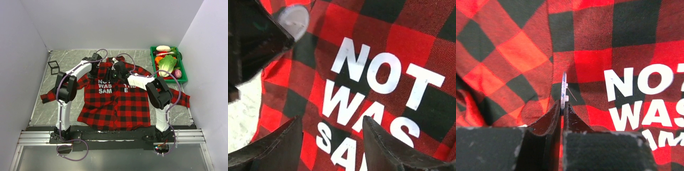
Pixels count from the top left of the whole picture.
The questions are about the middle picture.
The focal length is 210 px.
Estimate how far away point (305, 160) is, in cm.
26.2
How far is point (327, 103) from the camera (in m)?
0.223
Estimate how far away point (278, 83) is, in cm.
27.2
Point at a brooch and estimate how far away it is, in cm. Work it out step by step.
Pixel: (295, 18)
Endpoints: (285, 29), (307, 10)
Size in pixels = √((307 - 285)² + (29 - 10)²) = 29 px
True size ≈ 2.9 cm
Depth = focal length · true size / size in pixels = 210 · 2.9 / 29 = 21.0 cm
